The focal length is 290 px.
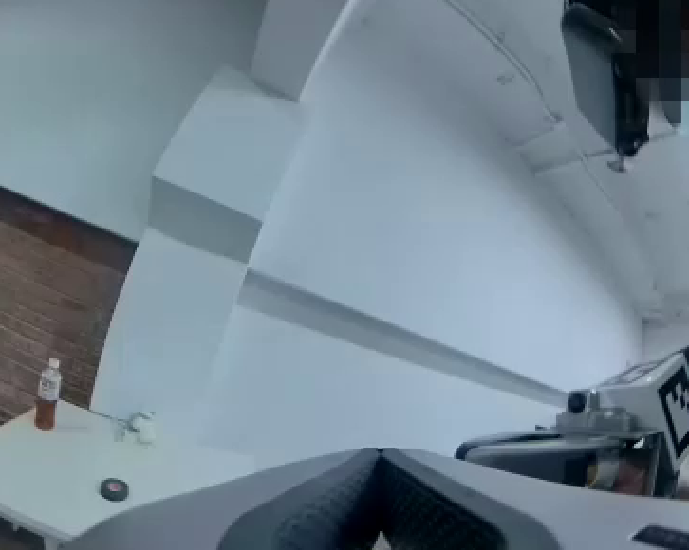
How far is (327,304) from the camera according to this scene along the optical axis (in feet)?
3.80

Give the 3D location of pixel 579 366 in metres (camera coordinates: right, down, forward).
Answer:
(1.944, 0.718, 1.826)

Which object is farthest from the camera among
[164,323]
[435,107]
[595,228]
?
[595,228]

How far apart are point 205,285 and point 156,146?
1.766 ft

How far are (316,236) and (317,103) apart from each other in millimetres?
574

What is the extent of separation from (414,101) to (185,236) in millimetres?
1232

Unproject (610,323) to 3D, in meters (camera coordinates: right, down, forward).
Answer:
(2.627, 0.405, 2.123)

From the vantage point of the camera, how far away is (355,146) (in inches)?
47.36

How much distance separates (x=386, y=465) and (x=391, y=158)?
52.78 inches

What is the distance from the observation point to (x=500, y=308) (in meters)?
1.47

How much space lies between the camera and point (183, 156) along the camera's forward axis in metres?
0.79

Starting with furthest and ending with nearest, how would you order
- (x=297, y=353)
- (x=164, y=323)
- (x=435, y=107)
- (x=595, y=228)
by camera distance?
1. (x=595, y=228)
2. (x=435, y=107)
3. (x=297, y=353)
4. (x=164, y=323)

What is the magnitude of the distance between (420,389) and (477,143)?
1409 millimetres

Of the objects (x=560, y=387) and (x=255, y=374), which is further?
(x=560, y=387)

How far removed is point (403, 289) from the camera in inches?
48.85

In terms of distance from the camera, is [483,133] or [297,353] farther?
[483,133]

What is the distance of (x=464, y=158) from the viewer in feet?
4.74

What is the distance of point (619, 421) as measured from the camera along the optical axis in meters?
0.12

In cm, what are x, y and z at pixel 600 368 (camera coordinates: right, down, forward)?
(243.8, 83.5, 200.7)

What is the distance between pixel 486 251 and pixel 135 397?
170.4 centimetres

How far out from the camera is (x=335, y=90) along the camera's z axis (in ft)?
3.87

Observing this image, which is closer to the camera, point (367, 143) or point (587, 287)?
point (367, 143)

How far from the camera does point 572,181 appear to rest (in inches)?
64.18
